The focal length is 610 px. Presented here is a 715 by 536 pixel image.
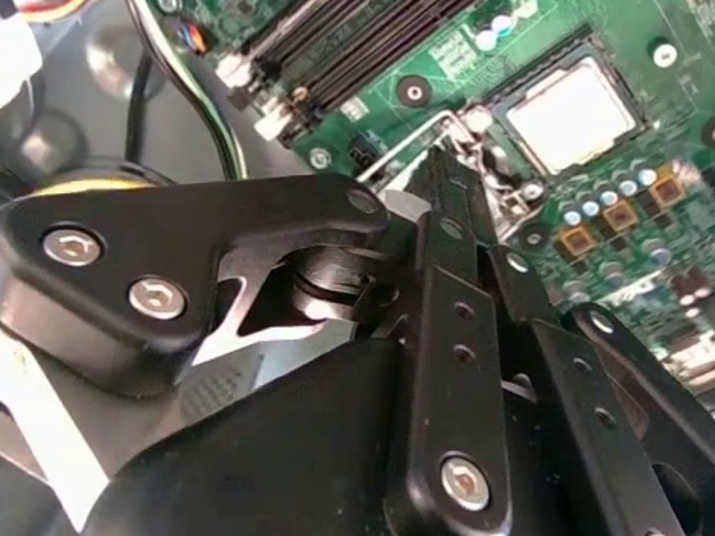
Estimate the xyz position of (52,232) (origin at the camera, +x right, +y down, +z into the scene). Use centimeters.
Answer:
(-3.8, -0.5, 7.7)

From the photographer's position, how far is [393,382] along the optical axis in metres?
0.084

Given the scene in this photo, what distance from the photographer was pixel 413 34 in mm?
187

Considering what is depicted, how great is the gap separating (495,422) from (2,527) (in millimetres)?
185

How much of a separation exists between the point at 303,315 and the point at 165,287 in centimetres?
4.1

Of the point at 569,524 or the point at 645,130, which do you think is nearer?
the point at 569,524

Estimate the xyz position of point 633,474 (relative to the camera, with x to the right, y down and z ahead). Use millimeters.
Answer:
(36, 27, 78)

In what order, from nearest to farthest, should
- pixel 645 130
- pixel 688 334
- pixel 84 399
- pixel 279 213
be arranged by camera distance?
pixel 84 399
pixel 279 213
pixel 645 130
pixel 688 334

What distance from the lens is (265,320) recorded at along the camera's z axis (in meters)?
0.111

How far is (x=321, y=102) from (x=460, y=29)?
0.052 m

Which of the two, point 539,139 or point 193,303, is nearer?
point 193,303

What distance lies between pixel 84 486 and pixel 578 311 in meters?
0.093

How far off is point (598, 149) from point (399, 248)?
0.380ft

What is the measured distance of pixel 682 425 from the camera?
0.324ft

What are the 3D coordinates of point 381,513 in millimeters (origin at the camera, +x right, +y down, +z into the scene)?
(3, 26, 67)

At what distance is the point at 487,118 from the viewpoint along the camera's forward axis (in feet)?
0.667

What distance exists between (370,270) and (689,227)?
0.533ft

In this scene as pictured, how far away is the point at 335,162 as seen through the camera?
0.224 metres

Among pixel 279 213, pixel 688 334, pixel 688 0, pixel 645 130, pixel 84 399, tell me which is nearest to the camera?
pixel 84 399

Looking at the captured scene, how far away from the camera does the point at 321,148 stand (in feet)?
0.727

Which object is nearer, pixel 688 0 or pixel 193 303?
pixel 193 303

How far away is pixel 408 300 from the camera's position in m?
0.099

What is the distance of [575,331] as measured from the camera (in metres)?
0.118
